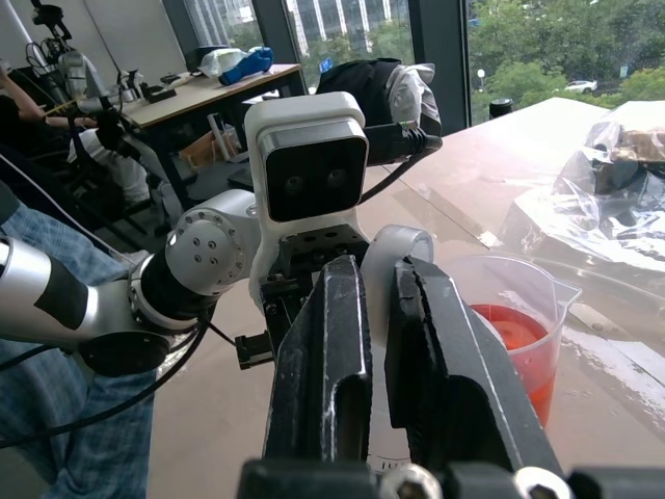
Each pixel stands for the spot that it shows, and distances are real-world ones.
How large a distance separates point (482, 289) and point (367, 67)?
96.6 cm

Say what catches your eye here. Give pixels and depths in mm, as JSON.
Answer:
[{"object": "taller cup", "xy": [514, 322], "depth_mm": 277}]

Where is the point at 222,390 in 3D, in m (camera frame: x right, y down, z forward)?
(-0.094, 0.128, 0.377)

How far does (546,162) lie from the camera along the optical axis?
57.1cm

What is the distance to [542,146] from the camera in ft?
2.025

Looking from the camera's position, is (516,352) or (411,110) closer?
(516,352)

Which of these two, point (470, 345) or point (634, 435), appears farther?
point (634, 435)

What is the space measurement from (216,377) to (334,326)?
357mm

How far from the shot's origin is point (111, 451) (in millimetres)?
803

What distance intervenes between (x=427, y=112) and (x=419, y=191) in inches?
21.08

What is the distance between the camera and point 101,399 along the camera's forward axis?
82.2cm

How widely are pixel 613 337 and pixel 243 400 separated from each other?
0.310 meters

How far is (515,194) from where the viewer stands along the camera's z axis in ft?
1.726

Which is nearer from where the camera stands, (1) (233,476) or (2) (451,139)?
(1) (233,476)

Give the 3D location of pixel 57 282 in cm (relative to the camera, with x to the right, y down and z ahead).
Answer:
(-18.9, 2.3, 28.9)

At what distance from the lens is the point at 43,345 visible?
12.57 inches

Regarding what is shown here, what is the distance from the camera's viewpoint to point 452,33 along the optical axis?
51.68 inches

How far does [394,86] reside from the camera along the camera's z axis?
1018mm
